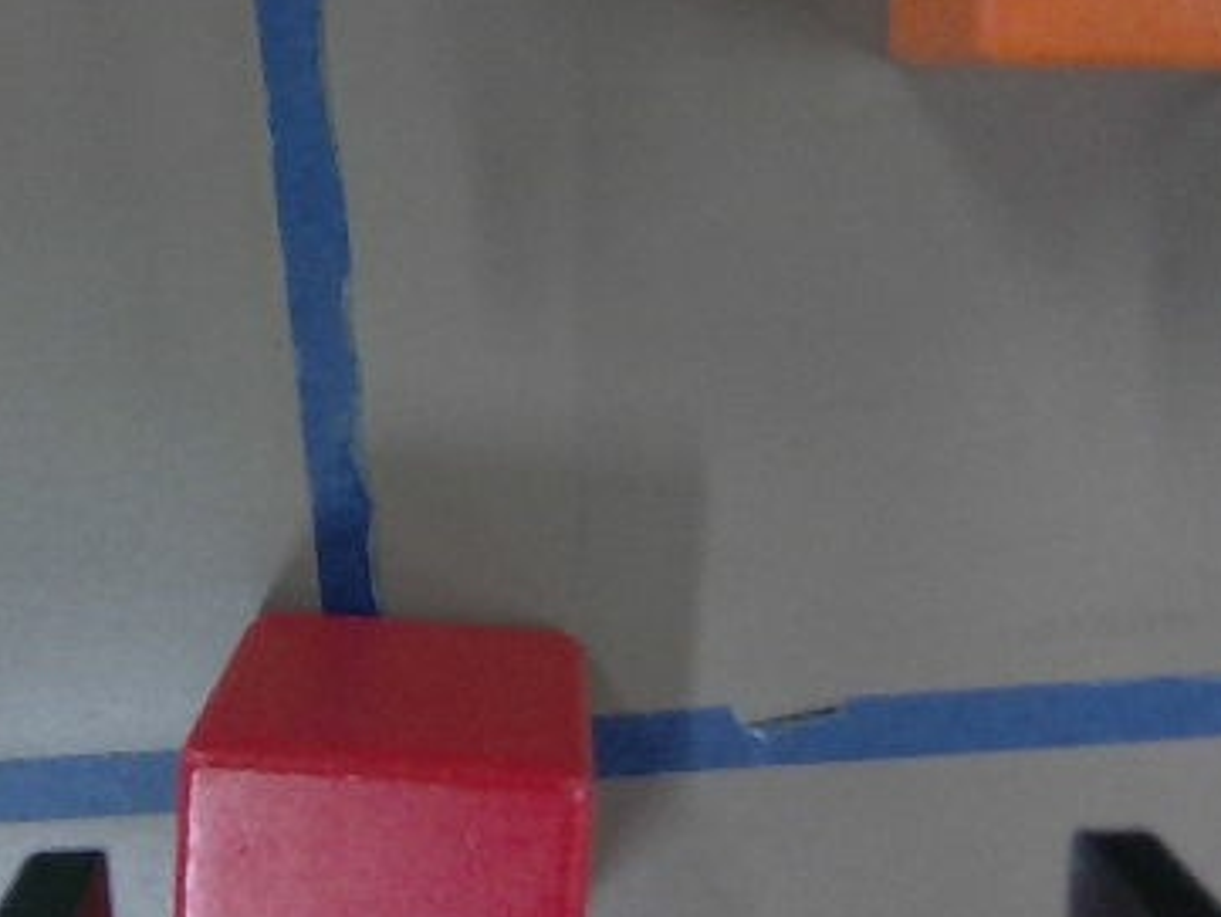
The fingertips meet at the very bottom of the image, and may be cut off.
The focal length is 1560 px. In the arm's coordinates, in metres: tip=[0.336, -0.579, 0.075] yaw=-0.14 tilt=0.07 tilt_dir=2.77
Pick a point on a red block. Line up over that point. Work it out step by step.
Red block: pixel (383, 790)
Where the gripper would land: (582, 792)
Gap right in the picture ≈ -0.023 m
Gap up in the picture ≈ 0.001 m
Picture right, in the arm's axes = (cos(yaw), sin(yaw)) = (cos(-0.14), sin(-0.14)) = (0.990, -0.140)
Picture up, in the arm's axes = (-sin(yaw), cos(yaw)) = (0.140, 0.990)
Move = gap right * picture right + gap up * picture up = -0.023 * (0.990, -0.140) + 0.001 * (0.140, 0.990) = (-0.023, 0.004) m
New position = tip + move = (0.336, -0.579) + (-0.023, 0.004) = (0.313, -0.575) m
Length of the move = sqrt((-0.023)^2 + 0.004^2) = 0.023 m
Lined up before the move (within 0.02 m)? 0.023 >= 0.02, so no
